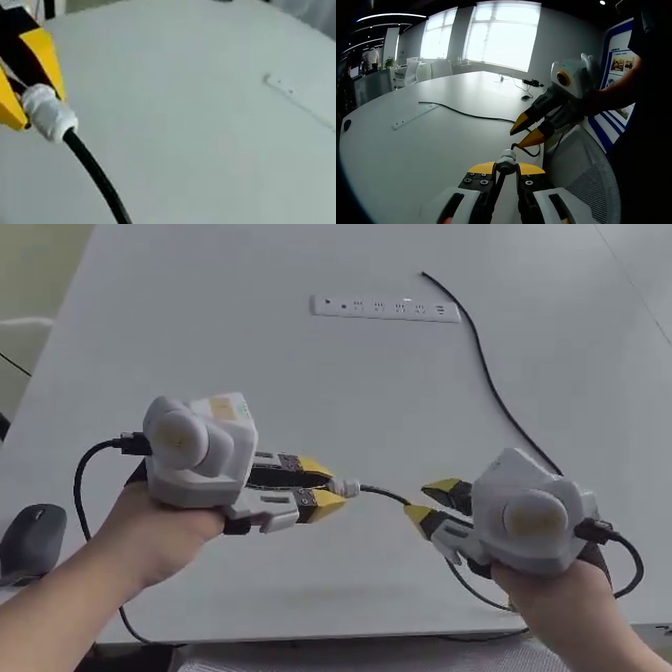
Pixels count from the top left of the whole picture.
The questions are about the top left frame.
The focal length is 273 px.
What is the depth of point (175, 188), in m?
0.316
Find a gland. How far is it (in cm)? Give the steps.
Position in the image: (45, 112)
Endpoints: (34, 127), (61, 100)
Apparent size = √((61 - 34)² + (127 - 100)²) = 38 px
Physical size ≈ 1.8 cm
Depth = focal length × physical size / apparent size = 273 × 1.8 / 38 = 12.9 cm
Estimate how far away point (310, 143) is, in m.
0.404
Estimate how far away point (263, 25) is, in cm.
78.5
